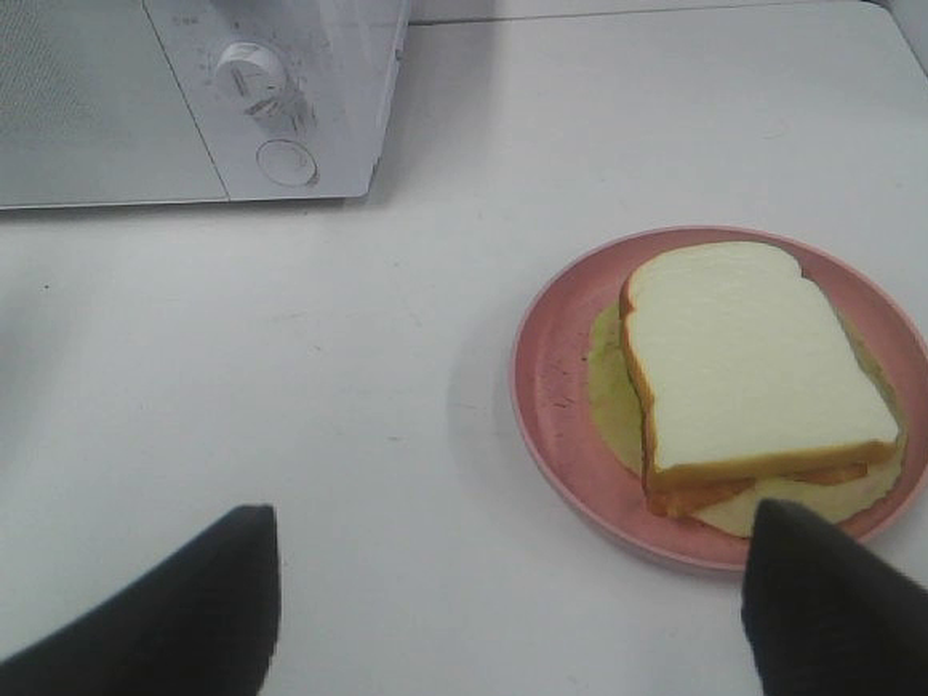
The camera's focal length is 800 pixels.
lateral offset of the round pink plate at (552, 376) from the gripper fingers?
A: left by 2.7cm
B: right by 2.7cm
B

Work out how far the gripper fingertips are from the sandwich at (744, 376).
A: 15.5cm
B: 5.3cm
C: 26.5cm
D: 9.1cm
C

